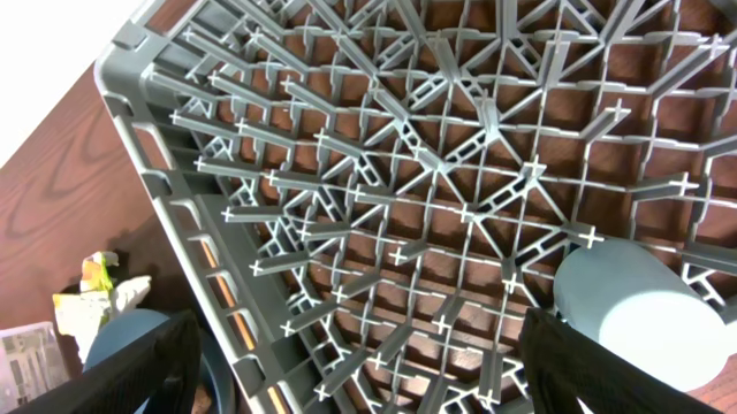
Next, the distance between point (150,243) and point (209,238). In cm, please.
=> 16.2 cm.
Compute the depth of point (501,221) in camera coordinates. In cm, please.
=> 30.7 cm.
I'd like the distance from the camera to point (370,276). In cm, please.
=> 32.9 cm.
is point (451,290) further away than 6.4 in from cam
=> Yes.
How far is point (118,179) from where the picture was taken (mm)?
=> 491 mm.
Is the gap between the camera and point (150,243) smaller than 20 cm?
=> No.
